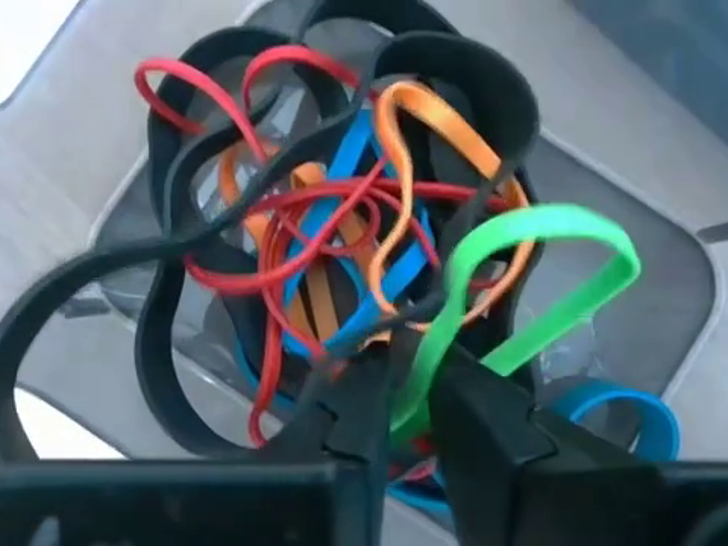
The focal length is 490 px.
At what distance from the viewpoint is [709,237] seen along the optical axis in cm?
15.0

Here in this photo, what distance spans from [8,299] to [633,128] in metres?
0.204

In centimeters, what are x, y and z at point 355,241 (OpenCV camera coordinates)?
(-0.2, -0.8, 12.3)

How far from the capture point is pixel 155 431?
149 mm

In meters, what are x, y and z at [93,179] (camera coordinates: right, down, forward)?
(-0.086, -0.030, 0.154)

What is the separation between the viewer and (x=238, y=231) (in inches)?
4.93

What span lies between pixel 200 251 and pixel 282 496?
0.288 feet

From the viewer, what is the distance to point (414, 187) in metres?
0.124

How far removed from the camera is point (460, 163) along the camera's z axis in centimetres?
13.0

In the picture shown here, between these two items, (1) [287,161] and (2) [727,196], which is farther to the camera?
(2) [727,196]

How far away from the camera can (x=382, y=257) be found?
120 millimetres

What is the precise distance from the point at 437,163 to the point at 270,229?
0.048 meters

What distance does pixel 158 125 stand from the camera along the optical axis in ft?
0.444

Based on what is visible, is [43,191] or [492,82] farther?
[43,191]

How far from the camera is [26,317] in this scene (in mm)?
88

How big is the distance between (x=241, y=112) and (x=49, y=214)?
0.083m
